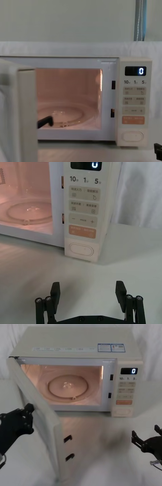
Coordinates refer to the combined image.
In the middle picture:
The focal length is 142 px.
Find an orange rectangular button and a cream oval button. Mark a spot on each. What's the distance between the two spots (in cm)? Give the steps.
Orange rectangular button: pixel (83, 231), depth ≈ 29.5 cm
Cream oval button: pixel (80, 249), depth ≈ 32.0 cm
Gap in the image plane ≈ 3.8 cm
Depth gap = 32.0 − 29.5 = 2.5 cm
Straight-line distance = √(gap in the image plane² + depth gap²) = √(3.8² + 2.5²) = 4.5 cm
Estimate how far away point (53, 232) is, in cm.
32.8
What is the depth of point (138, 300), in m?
0.14
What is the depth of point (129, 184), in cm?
53.8
